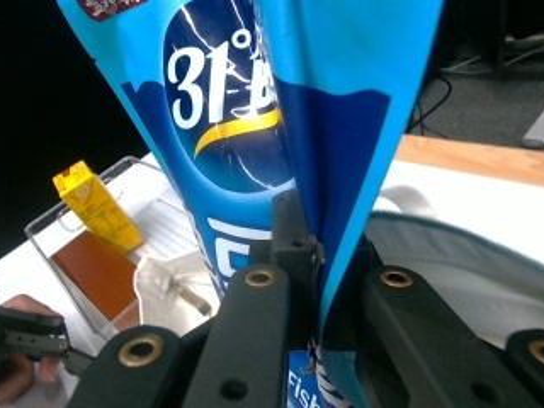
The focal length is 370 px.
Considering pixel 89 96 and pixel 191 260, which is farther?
pixel 89 96

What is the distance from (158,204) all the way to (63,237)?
12.7 cm

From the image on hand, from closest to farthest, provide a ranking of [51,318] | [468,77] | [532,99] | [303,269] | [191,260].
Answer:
[303,269] → [191,260] → [51,318] → [532,99] → [468,77]

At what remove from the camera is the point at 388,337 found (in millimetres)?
62

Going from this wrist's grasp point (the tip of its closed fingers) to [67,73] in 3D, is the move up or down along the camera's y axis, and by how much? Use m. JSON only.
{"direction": "up", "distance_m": 0.407}

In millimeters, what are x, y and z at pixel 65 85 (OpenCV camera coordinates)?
(-642, -367, 1136)

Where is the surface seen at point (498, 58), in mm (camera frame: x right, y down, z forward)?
(911, -584, 1480)

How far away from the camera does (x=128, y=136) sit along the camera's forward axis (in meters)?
1.32

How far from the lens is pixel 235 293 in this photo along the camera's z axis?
6.8 centimetres

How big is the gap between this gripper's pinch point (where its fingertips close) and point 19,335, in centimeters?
29.6

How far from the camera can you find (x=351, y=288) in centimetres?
8.1

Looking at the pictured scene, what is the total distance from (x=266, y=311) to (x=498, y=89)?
1.89 meters

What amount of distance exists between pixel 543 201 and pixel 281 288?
1.116ft

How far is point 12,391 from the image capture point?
0.33 metres

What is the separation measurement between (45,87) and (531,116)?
1683mm

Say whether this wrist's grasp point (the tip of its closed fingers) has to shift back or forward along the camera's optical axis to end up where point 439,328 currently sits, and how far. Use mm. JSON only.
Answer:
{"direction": "back", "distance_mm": 54}

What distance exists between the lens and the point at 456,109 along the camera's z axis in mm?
1580

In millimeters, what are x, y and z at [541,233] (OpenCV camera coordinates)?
(216, 24, 295)

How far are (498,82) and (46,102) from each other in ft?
5.84

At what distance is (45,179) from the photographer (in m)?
1.19

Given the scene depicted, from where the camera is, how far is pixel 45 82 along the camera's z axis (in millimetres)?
1099

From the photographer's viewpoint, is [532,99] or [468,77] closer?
[532,99]

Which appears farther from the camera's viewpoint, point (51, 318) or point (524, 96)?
point (524, 96)

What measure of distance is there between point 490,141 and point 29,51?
5.053 ft

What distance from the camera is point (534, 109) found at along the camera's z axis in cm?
141.1

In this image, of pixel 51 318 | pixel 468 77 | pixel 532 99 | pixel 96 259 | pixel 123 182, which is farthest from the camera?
pixel 468 77

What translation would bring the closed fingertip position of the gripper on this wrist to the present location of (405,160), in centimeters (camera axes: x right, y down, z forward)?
(15.5, -6.0, 34.1)
